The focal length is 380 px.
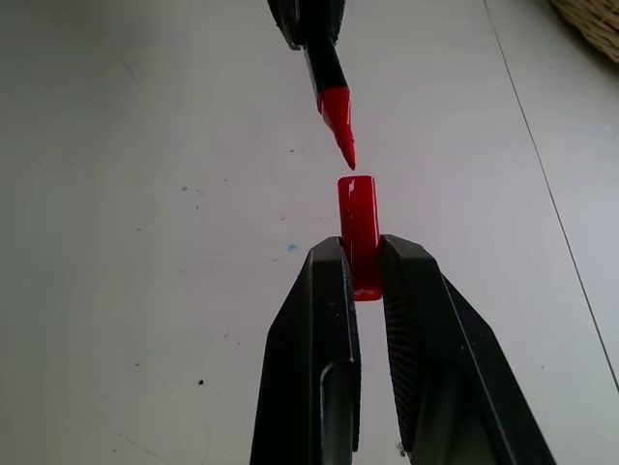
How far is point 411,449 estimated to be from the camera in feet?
0.230

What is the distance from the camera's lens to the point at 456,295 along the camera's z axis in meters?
0.071

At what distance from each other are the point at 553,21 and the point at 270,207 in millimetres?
355

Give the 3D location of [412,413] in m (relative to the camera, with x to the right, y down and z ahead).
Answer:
(0.019, 0.032, 0.066)

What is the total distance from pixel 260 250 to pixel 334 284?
14.3cm

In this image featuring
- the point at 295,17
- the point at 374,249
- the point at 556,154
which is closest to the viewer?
the point at 374,249

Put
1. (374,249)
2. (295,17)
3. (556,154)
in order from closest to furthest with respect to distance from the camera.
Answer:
(374,249) < (295,17) < (556,154)

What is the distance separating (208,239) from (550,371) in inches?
8.14

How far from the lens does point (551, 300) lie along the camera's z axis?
0.237 metres

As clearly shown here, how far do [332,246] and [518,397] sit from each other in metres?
0.048

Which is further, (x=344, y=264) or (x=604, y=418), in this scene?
(x=604, y=418)

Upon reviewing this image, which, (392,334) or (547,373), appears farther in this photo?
(547,373)

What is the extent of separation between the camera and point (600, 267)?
0.260 meters

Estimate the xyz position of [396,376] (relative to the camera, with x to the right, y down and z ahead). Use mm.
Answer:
(18, 29, 76)

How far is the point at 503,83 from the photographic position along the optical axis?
31.7 centimetres

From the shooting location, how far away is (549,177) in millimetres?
285

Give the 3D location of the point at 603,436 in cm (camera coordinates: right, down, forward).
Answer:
(16.2, 11.1, 20.5)

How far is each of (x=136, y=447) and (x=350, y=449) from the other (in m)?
0.141

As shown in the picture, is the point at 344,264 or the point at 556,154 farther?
the point at 556,154

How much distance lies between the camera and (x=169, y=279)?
0.194 meters

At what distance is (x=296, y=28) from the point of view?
0.439 ft

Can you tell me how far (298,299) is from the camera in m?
0.072
